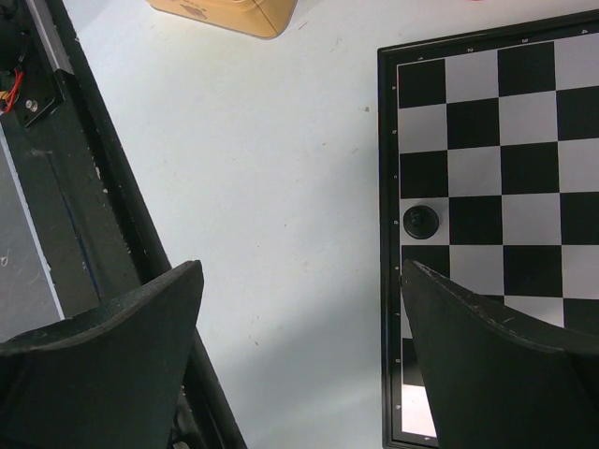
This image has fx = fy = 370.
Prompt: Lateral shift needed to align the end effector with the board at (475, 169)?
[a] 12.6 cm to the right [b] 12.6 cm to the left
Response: [a] 12.6 cm to the right

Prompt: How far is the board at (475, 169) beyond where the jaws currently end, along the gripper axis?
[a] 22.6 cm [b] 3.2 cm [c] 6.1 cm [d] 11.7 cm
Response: [d] 11.7 cm

